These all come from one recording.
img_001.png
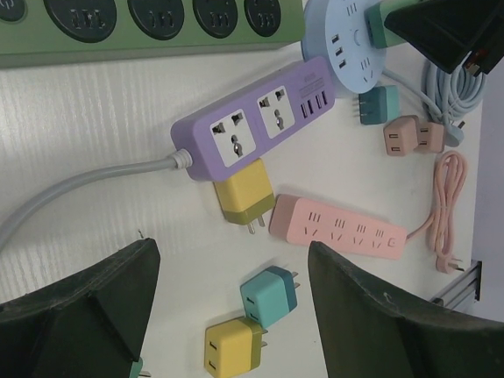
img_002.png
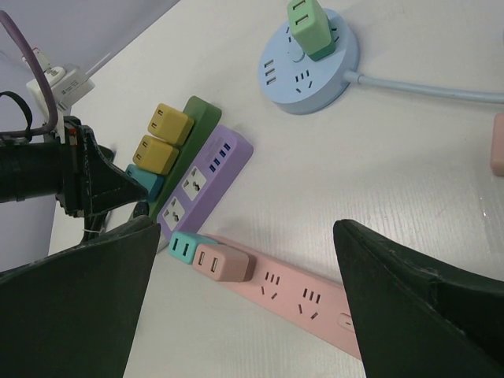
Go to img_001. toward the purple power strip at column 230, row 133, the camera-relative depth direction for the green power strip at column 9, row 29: farther
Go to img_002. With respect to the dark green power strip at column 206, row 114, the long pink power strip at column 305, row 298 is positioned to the right in the frame.
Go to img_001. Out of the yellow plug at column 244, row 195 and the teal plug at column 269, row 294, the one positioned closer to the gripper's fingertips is the yellow plug.
